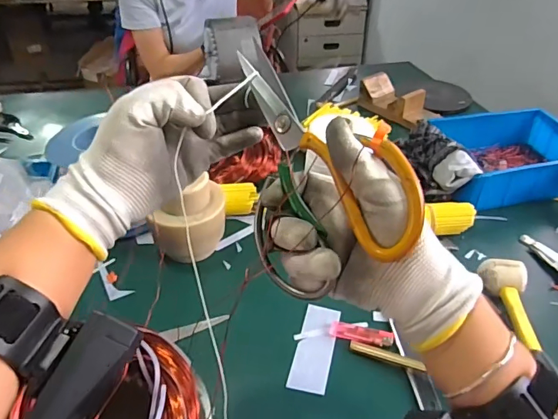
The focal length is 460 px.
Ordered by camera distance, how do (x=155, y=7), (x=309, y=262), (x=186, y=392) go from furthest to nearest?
(x=155, y=7) > (x=186, y=392) > (x=309, y=262)

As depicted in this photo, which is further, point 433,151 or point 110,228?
point 433,151

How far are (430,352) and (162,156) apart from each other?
0.712 feet

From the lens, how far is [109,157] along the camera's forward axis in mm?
294

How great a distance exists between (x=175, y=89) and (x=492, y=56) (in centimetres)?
208.1

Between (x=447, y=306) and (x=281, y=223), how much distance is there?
11.6cm

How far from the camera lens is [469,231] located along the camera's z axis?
0.752 metres

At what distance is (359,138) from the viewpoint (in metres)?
0.280

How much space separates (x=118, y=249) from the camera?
699 mm

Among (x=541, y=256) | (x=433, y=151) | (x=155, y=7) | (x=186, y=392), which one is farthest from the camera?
(x=155, y=7)

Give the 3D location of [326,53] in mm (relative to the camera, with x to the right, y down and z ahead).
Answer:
(300, -966, 2754)

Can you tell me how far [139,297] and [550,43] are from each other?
1.748 m

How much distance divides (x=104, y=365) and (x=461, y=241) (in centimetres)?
61.3

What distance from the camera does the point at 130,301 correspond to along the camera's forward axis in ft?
2.074

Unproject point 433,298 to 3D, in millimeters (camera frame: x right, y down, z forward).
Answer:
(96, 54, 277)

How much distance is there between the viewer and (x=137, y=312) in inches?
24.84

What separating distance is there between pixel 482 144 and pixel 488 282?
0.423 metres

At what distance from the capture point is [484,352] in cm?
27.2

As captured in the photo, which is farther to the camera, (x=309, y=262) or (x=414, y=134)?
(x=414, y=134)

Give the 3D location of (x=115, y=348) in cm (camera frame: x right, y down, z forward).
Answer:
(-9.4, 8.0, 27.7)

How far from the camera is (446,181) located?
2.411ft

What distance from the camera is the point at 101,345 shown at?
0.275 m

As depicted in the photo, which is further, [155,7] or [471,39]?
[471,39]
